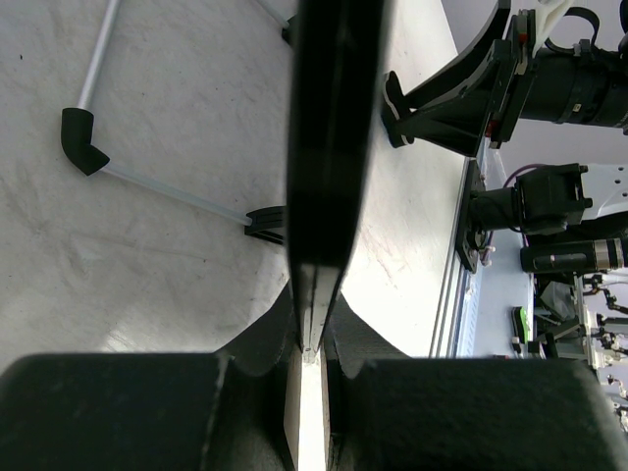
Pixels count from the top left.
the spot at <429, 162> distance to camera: 479 mm.
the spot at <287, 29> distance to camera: 266 mm.
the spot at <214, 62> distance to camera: 214 mm.
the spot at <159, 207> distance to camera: 180 mm.
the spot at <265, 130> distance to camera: 242 mm.
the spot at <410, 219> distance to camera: 416 mm.
